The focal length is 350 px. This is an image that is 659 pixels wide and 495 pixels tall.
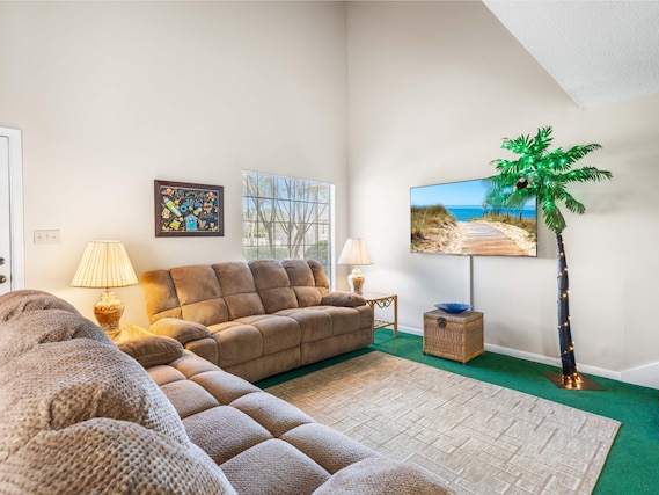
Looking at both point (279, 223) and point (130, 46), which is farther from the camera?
point (279, 223)

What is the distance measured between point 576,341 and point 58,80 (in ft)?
16.4

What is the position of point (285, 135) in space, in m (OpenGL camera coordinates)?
(-0.55, 1.41, -4.36)

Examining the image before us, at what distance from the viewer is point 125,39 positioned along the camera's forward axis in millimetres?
3143

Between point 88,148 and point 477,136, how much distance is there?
3.76 meters

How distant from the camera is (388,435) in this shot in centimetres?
218

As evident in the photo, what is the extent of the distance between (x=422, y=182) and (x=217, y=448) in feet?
12.1

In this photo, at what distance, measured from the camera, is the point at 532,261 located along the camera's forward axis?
3.43 metres

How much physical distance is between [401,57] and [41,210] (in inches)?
164

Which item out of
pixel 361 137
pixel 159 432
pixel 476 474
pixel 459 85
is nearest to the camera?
pixel 159 432

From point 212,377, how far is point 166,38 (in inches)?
127

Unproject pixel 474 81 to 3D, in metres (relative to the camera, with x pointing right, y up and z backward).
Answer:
(1.58, 1.81, -3.78)

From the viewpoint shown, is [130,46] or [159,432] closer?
[159,432]

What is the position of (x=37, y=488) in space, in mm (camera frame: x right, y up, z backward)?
(-372, -307, -448)

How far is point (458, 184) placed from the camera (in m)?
3.86

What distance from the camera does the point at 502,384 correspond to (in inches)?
115

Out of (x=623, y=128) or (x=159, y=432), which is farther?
(x=623, y=128)

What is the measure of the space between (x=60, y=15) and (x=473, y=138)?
3.92 metres

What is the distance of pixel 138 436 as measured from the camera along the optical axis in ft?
1.85

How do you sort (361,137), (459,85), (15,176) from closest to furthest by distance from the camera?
1. (15,176)
2. (459,85)
3. (361,137)

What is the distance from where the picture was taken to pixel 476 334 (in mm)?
3498

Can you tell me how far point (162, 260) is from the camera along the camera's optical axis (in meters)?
3.40

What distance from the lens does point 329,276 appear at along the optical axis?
504 cm
